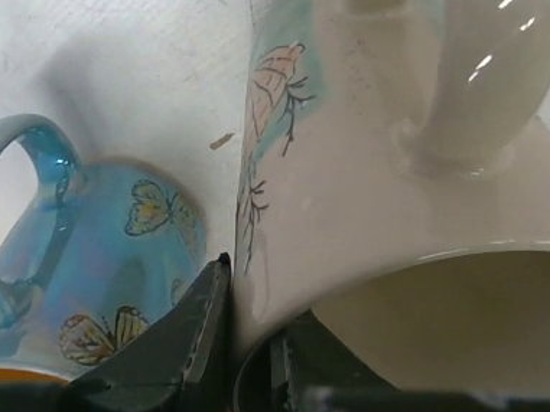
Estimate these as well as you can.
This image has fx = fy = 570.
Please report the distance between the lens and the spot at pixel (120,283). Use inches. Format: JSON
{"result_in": 7.7}
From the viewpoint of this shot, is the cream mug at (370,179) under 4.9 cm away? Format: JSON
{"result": false}
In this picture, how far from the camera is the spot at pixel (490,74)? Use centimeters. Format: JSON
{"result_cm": 7.9}
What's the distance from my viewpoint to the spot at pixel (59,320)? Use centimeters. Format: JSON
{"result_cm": 17.4}
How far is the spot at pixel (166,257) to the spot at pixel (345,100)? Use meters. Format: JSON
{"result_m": 0.124}
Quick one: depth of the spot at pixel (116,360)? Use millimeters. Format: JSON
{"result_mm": 86}
